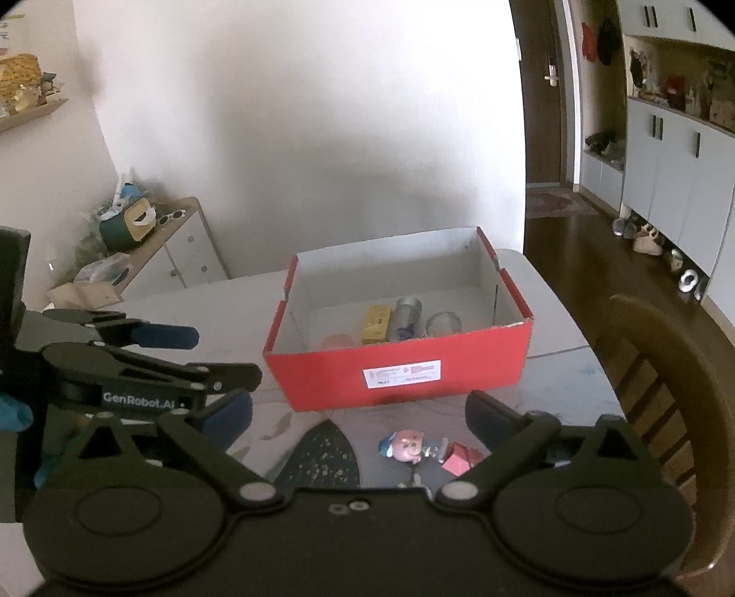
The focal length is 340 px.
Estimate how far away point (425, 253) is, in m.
0.503
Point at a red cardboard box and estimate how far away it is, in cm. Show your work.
Pixel: (400, 368)
Opposite edges: (268, 336), (525, 302)
Apparent size = √((525 - 268)² + (336 - 302)²) = 259 px
True size ≈ 28.4 cm
Depth = focal length × true size / apparent size = 340 × 28.4 / 259 = 37.3 cm
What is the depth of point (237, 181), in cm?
120.3
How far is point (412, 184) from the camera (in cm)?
121.2
